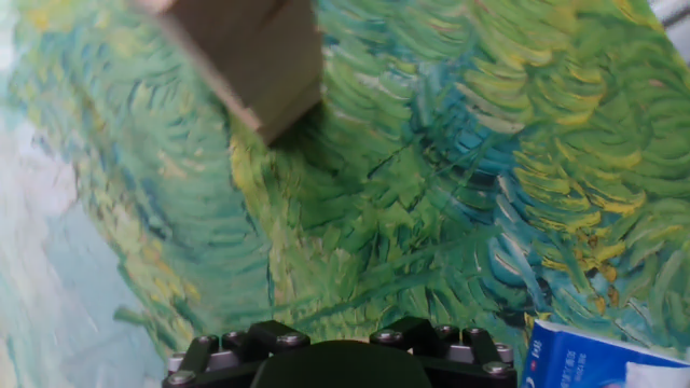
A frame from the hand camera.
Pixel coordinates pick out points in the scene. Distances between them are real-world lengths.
distance the point at column 674, row 36 and the point at column 152, row 174
Use a full sentence.
The direct distance between the point at column 674, row 36 and the point at column 152, row 174 works out to 16.4 inches.
what depth is the point at column 674, row 36 at
Use a full sentence.
In camera coordinates, the point at column 674, row 36 has a depth of 15.1 inches.
Determine whether the point at column 83, row 120 is located at a distance greater than 7 inches from the camera.
Yep.
